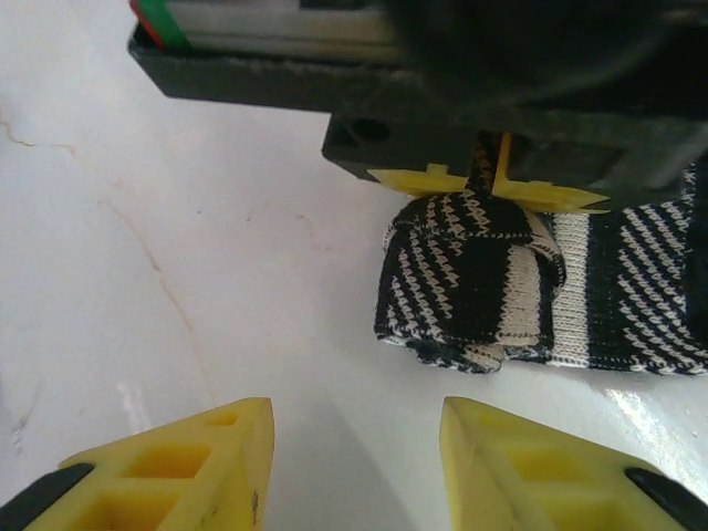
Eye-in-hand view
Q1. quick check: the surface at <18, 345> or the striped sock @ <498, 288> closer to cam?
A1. The striped sock @ <498, 288>

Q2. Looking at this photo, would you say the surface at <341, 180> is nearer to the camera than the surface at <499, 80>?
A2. No

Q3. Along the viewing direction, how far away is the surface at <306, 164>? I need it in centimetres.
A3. About 16.0 centimeters

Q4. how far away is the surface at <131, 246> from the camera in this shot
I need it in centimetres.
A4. About 14.8 centimeters

